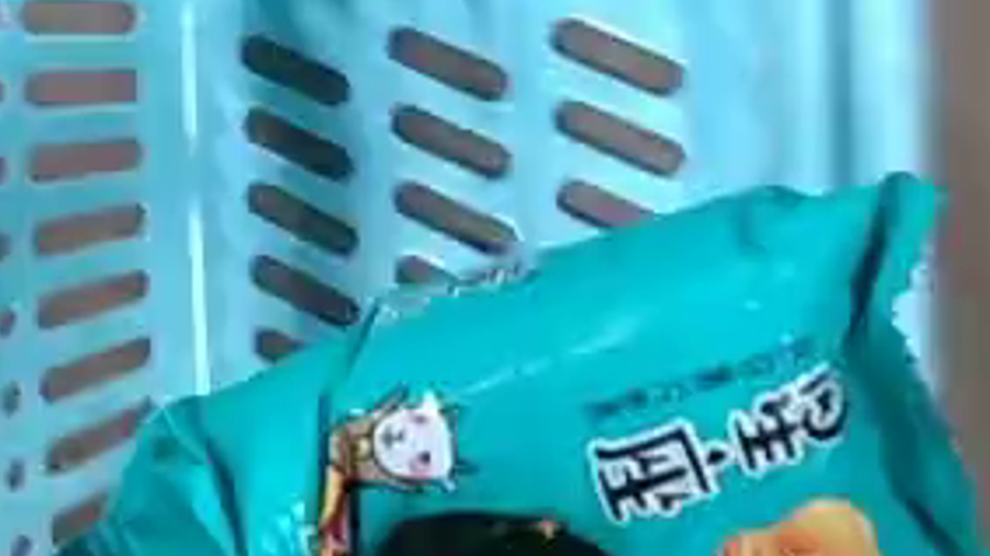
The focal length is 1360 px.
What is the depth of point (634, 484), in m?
0.135
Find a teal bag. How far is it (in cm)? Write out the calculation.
Position in the image: (655, 445)
Edges: (69, 548), (927, 397)
Apparent span = sqrt((927 - 69)**2 + (548 - 397)**2) = 871 px
True span ~ 9.4 cm
Depth = focal length * true span / apparent span = 1360 * 9.4 / 871 = 14.7 cm
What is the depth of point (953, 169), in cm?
34.5
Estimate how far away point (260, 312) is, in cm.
40.4
